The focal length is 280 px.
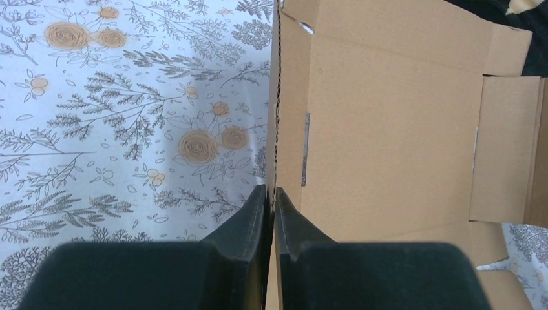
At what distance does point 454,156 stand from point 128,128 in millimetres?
354

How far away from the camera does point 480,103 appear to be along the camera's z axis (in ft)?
1.048

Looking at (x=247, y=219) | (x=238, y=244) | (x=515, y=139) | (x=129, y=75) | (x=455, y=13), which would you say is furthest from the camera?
(x=515, y=139)

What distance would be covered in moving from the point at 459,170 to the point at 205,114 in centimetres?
30.2

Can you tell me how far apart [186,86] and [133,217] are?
15.3cm

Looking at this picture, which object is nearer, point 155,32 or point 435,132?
point 435,132

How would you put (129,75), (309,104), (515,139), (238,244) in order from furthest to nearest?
(515,139), (129,75), (309,104), (238,244)

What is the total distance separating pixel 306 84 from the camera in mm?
212

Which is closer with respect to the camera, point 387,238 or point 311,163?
point 311,163

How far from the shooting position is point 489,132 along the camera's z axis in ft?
1.076

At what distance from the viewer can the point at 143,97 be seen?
0.945ft

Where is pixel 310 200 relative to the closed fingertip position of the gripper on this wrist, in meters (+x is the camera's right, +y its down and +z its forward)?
(0.031, 0.016, 0.081)

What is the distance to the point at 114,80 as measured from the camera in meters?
0.285

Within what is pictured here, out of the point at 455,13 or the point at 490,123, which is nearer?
the point at 455,13

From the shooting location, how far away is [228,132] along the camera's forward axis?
305 mm

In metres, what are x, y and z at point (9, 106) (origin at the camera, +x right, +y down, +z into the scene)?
(-0.233, -0.045, 0.241)

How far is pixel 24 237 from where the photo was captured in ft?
0.678

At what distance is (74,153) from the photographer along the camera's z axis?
24.3 centimetres

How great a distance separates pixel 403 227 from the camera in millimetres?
295

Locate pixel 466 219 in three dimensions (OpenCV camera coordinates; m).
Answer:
(0.242, 0.078, 0.349)

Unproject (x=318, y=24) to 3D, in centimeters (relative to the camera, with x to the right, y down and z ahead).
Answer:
(3.3, -10.1, 20.8)

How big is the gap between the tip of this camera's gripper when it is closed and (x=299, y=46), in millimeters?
117

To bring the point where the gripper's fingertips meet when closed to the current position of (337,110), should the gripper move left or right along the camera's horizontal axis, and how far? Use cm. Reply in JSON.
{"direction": "right", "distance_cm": 5.4}

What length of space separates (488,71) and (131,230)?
40.2 cm

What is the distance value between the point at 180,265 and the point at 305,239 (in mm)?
53

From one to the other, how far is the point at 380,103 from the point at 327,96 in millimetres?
59

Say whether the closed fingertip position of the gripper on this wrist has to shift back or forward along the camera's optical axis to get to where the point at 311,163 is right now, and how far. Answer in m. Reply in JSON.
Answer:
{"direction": "forward", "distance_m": 0.077}
